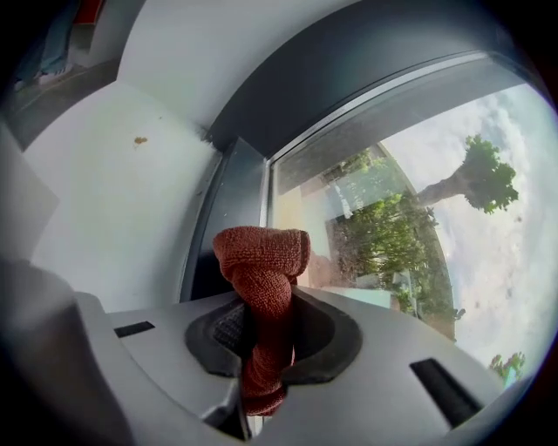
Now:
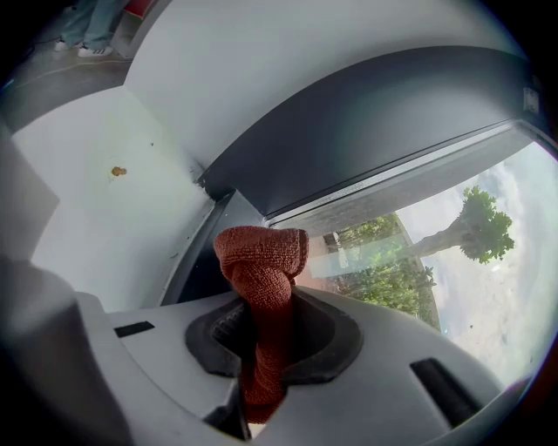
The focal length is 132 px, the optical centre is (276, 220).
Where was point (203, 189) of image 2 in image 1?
[211, 144]
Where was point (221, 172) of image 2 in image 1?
[224, 124]
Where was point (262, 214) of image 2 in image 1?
[263, 154]
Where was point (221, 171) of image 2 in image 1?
[224, 124]
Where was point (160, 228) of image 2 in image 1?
[185, 174]
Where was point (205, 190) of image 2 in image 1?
[212, 144]
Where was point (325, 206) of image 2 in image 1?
[314, 137]
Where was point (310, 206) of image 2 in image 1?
[301, 139]
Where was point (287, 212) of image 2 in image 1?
[283, 149]
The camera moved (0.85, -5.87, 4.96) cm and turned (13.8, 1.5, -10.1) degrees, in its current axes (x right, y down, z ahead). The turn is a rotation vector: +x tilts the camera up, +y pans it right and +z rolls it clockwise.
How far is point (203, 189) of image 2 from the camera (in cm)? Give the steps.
Same point in image 1: (211, 144)
Lens distortion: too large to triangulate
Depth ≈ 18.9 cm
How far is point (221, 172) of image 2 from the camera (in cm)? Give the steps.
Same point in image 1: (224, 124)
Lens distortion: too large to triangulate
Depth ≈ 16.7 cm
